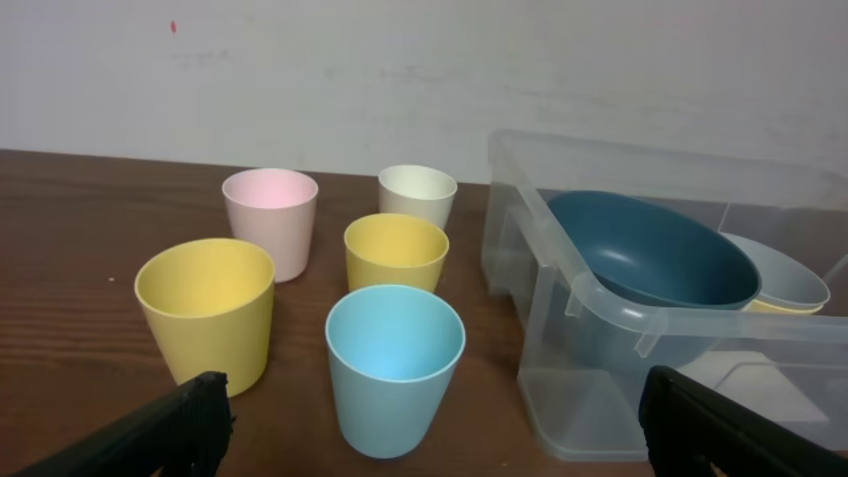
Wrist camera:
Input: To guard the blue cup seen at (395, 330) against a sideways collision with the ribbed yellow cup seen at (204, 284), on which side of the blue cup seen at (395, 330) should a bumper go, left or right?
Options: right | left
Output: left
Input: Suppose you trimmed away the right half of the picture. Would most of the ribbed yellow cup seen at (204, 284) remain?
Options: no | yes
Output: yes
